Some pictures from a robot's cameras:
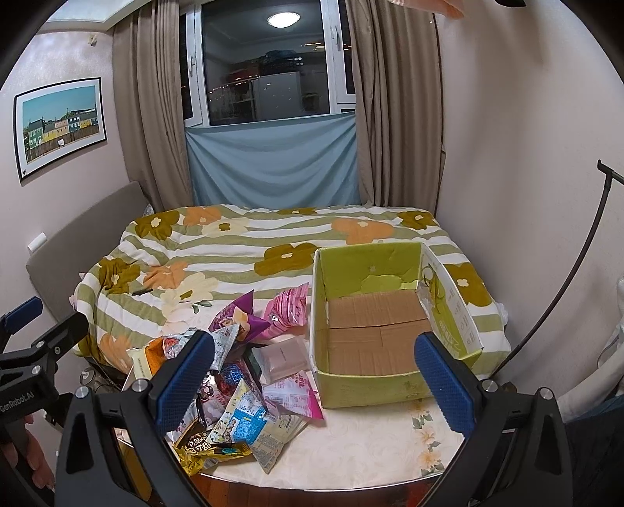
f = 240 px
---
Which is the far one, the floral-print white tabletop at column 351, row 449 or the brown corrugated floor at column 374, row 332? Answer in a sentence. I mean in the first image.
As for the floral-print white tabletop at column 351, row 449 and the brown corrugated floor at column 374, row 332, the farther away is the brown corrugated floor.

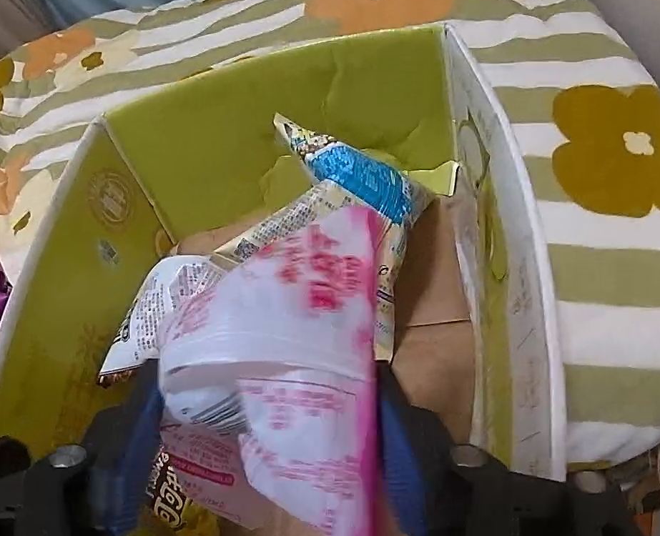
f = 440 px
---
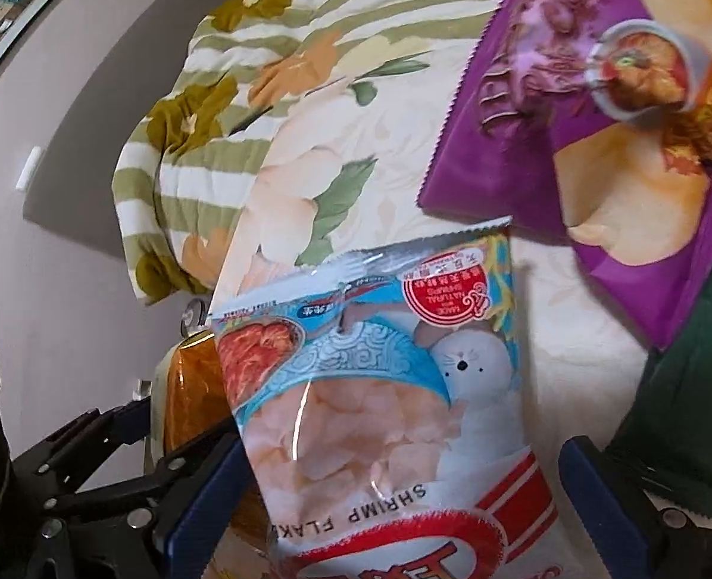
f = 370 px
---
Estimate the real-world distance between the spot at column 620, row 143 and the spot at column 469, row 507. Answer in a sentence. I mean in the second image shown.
The straight-line distance between the spot at column 620, row 143 and the spot at column 469, row 507 is 62.0 centimetres.

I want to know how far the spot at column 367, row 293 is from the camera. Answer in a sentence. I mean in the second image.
Seen from the camera, the spot at column 367, row 293 lies at a depth of 11.5 centimetres.

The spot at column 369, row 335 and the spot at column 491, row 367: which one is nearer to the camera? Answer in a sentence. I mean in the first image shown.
Of the spot at column 369, row 335 and the spot at column 491, row 367, the camera is closer to the spot at column 369, row 335.

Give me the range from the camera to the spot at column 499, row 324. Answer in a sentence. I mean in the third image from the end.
Looking through the camera, the spot at column 499, row 324 is about 61.3 centimetres away.

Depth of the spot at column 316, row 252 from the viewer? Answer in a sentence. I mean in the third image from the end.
Measured from the camera, the spot at column 316, row 252 is 50.9 centimetres away.

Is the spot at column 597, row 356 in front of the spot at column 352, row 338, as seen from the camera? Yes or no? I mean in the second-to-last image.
no

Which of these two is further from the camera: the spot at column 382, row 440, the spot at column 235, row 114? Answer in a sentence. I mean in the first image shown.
Seen from the camera, of the spot at column 382, row 440 and the spot at column 235, row 114 the further one is the spot at column 235, row 114.

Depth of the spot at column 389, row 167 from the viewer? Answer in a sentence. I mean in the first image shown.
The spot at column 389, row 167 is at a depth of 139.3 centimetres.

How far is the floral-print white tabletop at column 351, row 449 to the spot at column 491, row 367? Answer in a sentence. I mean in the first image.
The distance separating the floral-print white tabletop at column 351, row 449 and the spot at column 491, row 367 is roughly 57.0 centimetres.

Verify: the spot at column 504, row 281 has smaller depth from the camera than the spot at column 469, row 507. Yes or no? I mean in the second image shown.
no

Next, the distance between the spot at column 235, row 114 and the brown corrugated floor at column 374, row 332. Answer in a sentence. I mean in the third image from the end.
In the real scene, the spot at column 235, row 114 and the brown corrugated floor at column 374, row 332 are separated by 165.3 centimetres, point to point.

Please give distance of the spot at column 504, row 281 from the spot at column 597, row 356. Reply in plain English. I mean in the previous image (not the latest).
Straight-line distance, the spot at column 504, row 281 to the spot at column 597, row 356: 33.2 centimetres.

